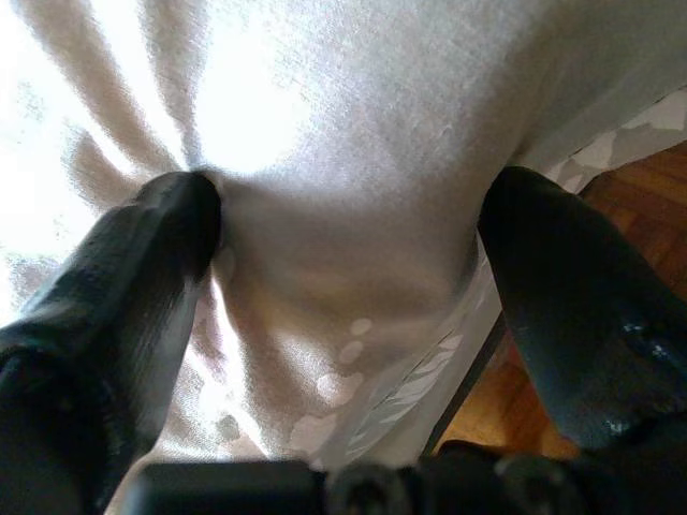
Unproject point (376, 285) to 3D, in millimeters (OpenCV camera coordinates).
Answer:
(8, 7, 92)

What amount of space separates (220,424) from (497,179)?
0.318 feet

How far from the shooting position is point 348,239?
8.2 centimetres

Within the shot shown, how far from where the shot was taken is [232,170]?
0.08m

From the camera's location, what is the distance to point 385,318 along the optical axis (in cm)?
10.0

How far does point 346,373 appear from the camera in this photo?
107 millimetres

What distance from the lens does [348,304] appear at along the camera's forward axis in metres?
0.10

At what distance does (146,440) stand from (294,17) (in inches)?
2.73

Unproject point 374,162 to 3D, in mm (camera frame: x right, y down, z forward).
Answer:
(5, -15, 71)

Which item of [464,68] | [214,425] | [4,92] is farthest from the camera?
[214,425]

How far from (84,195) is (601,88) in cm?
10.8

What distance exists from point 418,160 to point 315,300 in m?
0.04

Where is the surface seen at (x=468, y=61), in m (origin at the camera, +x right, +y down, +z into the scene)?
(0.018, -0.027, 0.061)

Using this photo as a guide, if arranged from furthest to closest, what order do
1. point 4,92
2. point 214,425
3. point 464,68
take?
point 214,425 > point 4,92 > point 464,68

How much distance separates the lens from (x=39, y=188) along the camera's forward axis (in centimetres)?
8.9

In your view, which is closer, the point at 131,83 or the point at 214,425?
the point at 131,83

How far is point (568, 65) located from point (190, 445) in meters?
0.13

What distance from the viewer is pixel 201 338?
0.11m

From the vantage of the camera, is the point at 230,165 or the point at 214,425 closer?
the point at 230,165

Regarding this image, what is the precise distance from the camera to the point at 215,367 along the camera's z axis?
112 millimetres

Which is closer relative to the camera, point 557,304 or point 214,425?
point 557,304

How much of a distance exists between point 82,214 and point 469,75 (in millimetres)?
80

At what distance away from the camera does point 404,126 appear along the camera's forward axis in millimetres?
67
